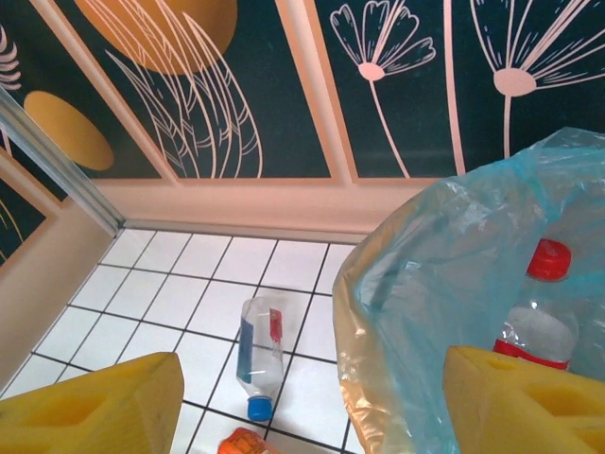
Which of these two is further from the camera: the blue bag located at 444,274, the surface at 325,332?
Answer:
The surface at 325,332.
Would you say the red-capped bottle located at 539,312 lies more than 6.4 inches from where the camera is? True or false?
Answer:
True.
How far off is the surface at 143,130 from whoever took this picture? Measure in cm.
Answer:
63.0 centimetres.
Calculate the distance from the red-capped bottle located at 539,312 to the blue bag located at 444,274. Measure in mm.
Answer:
112 millimetres.
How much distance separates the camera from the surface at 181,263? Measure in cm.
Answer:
72.1 centimetres.
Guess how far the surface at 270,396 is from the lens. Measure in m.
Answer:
0.500 metres.
